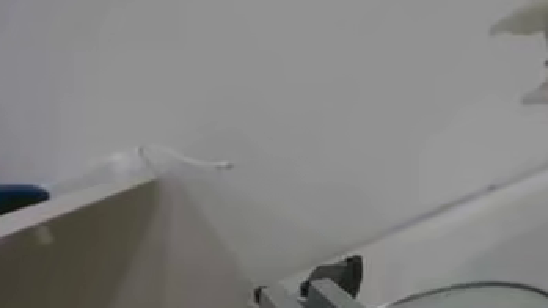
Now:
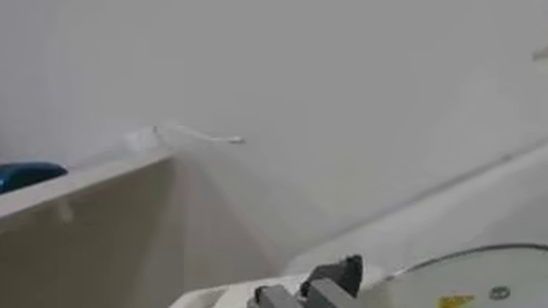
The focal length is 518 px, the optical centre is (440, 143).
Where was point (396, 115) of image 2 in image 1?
[384, 144]
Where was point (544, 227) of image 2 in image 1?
[528, 265]
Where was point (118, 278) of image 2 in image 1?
[95, 302]
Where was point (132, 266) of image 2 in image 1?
[110, 289]
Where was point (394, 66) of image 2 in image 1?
[384, 96]
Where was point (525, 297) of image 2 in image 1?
out of view
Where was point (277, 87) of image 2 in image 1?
[266, 113]
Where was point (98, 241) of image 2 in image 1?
[76, 263]
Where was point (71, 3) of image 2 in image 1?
[61, 23]
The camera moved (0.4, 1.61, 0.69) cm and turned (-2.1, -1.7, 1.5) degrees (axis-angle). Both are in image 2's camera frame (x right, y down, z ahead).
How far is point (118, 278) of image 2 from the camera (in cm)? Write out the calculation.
Same point in image 1: (95, 302)
Lens distortion: small
Corrected for the turn = (95, 302) rotated by (2.1, 1.7, -1.5) degrees = (124, 287)
Shift in y = 287 - 278 = 9 px, too small to triangulate
Depth ≈ 76.0 cm
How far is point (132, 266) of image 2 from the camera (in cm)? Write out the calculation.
Same point in image 1: (110, 289)
Lens distortion: small
Corrected for the turn = (110, 289) rotated by (2.1, 1.7, -1.5) degrees = (138, 274)
Shift in y = 274 - 266 = 8 px, too small to triangulate
Depth ≈ 75.8 cm
